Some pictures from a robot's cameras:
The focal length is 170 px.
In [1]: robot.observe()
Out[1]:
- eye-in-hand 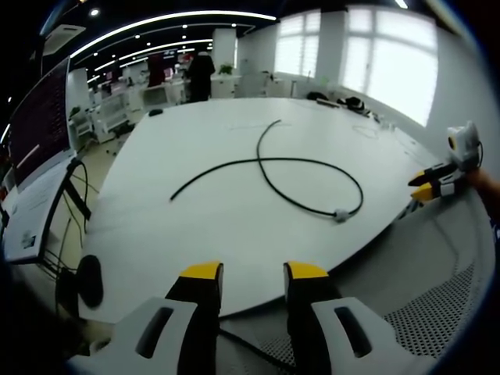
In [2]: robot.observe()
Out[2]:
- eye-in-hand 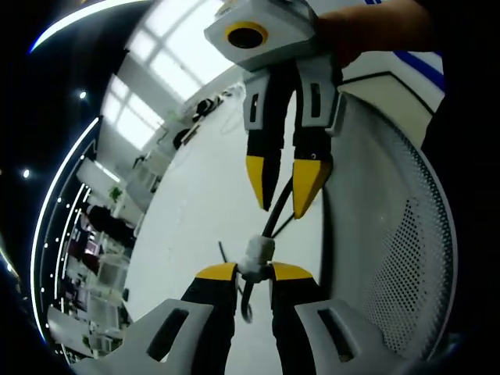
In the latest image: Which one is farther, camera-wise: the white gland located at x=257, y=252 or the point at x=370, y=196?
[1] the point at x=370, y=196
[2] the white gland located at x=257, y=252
1
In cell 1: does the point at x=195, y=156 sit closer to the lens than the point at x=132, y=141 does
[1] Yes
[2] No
1
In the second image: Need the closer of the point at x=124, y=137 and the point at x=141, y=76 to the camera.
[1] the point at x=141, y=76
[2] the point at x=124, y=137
1
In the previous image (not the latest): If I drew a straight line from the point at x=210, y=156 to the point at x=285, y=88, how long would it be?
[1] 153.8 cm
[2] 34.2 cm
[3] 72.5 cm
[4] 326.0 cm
4
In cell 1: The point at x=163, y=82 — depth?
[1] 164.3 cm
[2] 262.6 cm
1
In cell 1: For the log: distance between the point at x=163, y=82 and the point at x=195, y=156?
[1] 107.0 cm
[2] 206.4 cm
2
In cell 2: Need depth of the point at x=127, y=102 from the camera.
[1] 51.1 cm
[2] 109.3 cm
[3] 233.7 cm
3
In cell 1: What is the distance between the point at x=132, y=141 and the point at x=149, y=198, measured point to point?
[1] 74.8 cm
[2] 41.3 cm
2
